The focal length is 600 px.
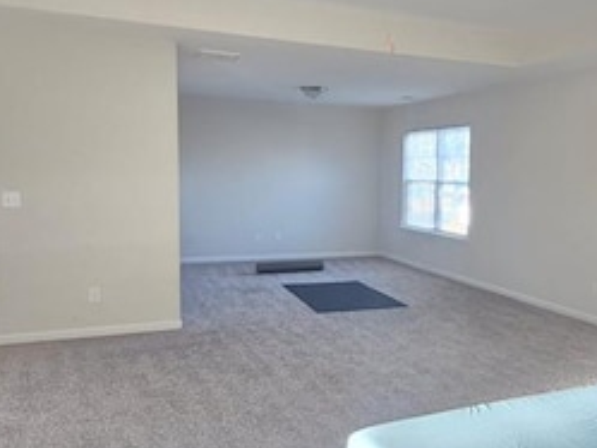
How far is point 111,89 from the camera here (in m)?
4.88

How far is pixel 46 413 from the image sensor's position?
349 cm

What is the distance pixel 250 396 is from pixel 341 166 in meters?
5.98

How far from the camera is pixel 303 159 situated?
907 cm

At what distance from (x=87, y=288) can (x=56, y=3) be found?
2093mm

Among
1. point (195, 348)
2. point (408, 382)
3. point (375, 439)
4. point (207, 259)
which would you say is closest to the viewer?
point (375, 439)

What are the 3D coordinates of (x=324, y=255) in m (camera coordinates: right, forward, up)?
(0.48, 9.24, -0.48)

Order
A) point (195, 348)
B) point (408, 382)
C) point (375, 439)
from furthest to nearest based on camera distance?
1. point (195, 348)
2. point (408, 382)
3. point (375, 439)

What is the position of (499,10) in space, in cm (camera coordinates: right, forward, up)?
(159, 451, 166)

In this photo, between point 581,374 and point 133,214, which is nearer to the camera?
point 581,374

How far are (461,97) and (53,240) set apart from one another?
15.5 feet

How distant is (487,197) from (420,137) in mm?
1920

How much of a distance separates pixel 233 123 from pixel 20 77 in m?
4.24

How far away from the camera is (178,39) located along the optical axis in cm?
474

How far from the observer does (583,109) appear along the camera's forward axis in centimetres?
523

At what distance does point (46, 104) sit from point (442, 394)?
11.5ft

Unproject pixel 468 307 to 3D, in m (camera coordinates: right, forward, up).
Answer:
(1.73, 5.78, -0.84)

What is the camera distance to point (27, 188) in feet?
15.8

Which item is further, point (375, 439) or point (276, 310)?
point (276, 310)

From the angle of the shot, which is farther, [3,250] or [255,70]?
[255,70]

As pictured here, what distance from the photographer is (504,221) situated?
6372mm

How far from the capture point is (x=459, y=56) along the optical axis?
505 centimetres

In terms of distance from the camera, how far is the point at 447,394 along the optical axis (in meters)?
3.53
